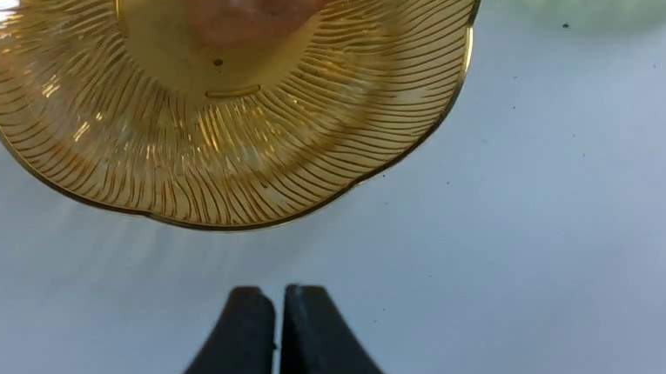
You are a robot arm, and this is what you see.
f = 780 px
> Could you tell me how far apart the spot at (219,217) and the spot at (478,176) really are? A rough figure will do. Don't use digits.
Five inches.
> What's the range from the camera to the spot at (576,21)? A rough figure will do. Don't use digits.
Sixteen inches.
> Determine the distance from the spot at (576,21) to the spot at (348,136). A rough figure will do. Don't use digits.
Five inches.
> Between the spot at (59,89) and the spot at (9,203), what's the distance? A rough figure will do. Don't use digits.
Two inches.
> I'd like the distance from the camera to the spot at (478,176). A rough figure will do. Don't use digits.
Fifteen inches.
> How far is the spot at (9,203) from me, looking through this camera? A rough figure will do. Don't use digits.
Fourteen inches.
